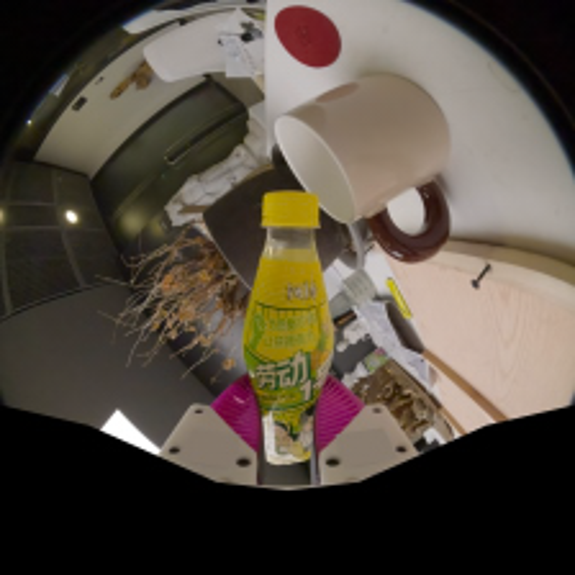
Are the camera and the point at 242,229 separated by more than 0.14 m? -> Yep
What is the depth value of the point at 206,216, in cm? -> I'd estimate 32.4 cm.
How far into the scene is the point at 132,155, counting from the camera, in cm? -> About 230.7 cm from the camera.
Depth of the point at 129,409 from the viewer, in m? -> Roughly 1.406 m from the viewpoint.
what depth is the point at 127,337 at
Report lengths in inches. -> About 76.2 in from the camera.
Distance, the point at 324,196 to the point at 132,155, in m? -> Around 3.764 m.
